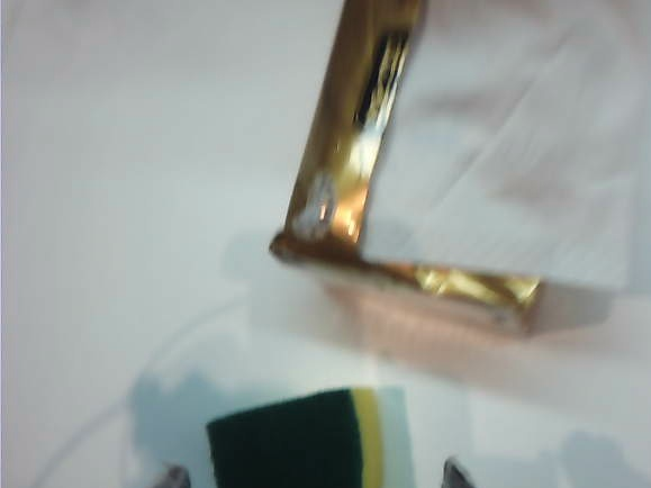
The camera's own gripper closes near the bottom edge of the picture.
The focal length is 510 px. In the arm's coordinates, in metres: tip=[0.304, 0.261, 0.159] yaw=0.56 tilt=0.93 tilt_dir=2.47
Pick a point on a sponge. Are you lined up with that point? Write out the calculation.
Sponge: at (298, 473)
Spot straight below the gripper: (476, 450)
Gap right in the picture ≈ -0.064 m
Gap up in the picture ≈ -0.010 m
Picture right, in the arm's axes = (cos(yaw), sin(yaw)) = (cos(0.56), sin(0.56)) = (0.847, 0.531)
Picture up, in the arm's axes = (-sin(yaw), cos(yaw)) = (-0.531, 0.847)
Move = gap right × picture right + gap up × picture up = -0.064 × (0.847, 0.531) + (-0.010) × (-0.531, 0.847) = (-0.049, -0.042) m
Goal = tip + move = (0.304, 0.261) + (-0.049, -0.042) = (0.255, 0.219) m
Length of the move = √((-0.049)² + (-0.042)²) = 0.065 m
Lined up (within 0.02 m)? 0.065 ≥ 0.02, so no
